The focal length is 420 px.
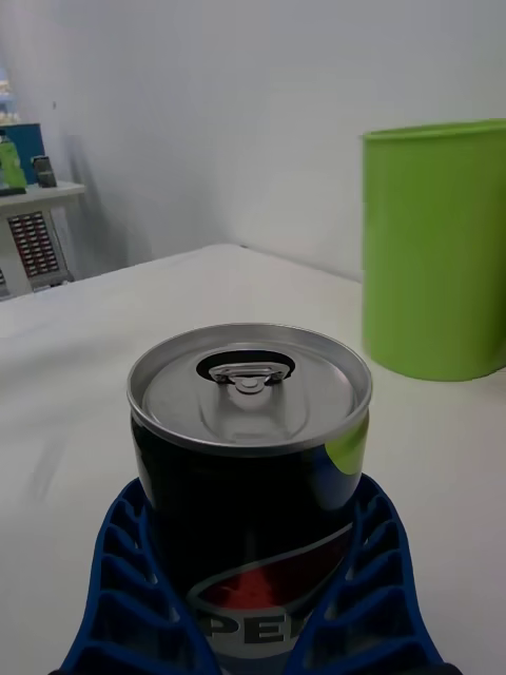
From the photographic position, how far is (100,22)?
1.161 m

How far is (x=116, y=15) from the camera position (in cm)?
106.1

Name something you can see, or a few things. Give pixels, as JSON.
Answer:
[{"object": "can", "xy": [254, 465]}]

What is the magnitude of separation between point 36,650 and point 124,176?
1.441m

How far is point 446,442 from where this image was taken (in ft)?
1.070

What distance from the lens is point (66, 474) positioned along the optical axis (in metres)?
0.337

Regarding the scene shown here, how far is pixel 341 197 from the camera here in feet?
2.078

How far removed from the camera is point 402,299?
1.260 ft

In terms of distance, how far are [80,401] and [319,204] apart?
478 mm

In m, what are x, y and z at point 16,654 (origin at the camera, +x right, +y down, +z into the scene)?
(-0.124, 0.167, 0.218)

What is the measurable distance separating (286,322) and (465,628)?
38.7 cm

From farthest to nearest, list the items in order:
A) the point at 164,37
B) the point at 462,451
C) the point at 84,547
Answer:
the point at 164,37
the point at 462,451
the point at 84,547

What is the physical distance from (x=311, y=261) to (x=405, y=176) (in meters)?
0.417

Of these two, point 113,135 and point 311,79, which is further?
point 113,135

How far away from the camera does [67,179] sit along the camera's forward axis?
7.033ft

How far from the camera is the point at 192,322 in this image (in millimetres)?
582

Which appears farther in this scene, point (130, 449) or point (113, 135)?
point (113, 135)

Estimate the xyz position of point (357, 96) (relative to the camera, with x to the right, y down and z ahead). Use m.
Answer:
(0.145, -0.324, 0.544)
